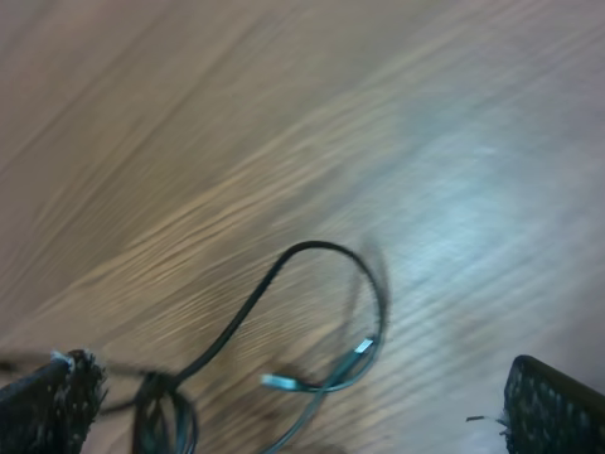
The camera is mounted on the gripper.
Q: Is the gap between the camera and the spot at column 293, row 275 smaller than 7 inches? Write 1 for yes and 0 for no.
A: 0
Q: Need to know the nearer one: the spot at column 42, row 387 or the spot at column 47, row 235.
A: the spot at column 42, row 387
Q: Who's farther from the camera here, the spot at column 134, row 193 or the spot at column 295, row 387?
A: the spot at column 134, row 193
